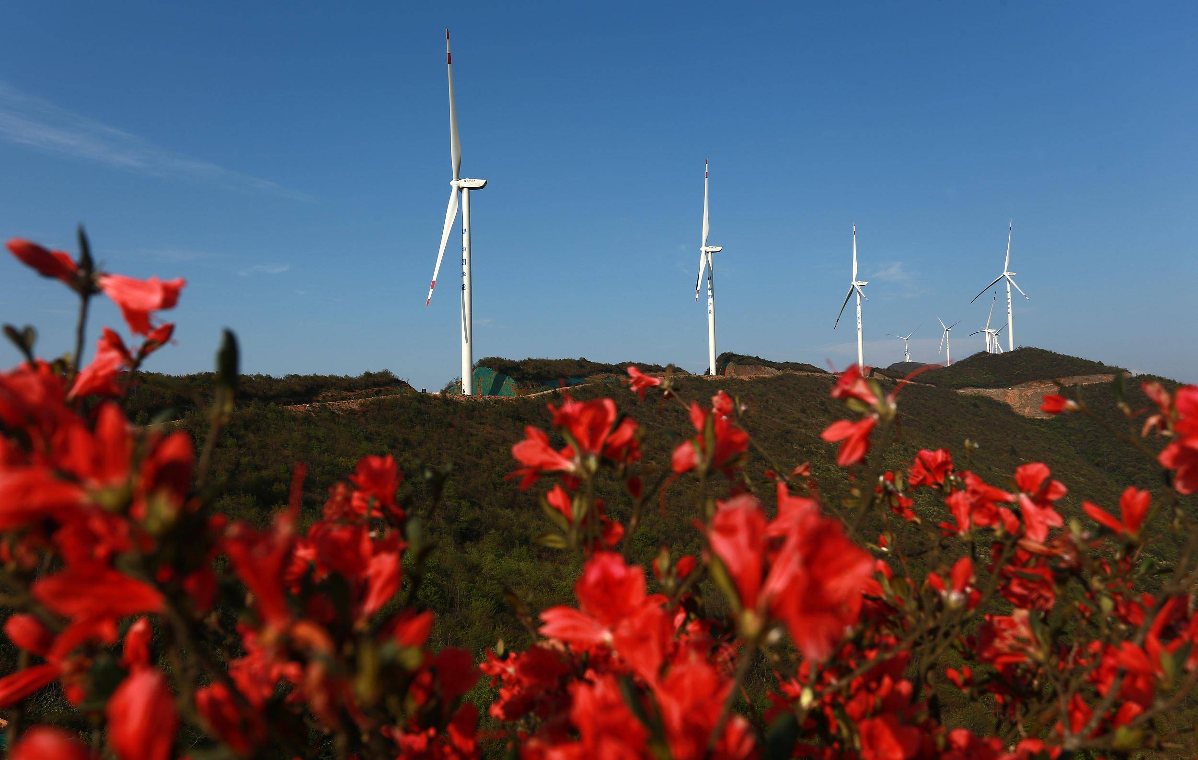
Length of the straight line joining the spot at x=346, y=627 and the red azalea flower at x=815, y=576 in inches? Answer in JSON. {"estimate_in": 6.4}
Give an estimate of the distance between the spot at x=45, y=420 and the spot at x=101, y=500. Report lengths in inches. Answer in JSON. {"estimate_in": 1.4}
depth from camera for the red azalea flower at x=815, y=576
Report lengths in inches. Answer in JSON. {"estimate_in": 9.3}
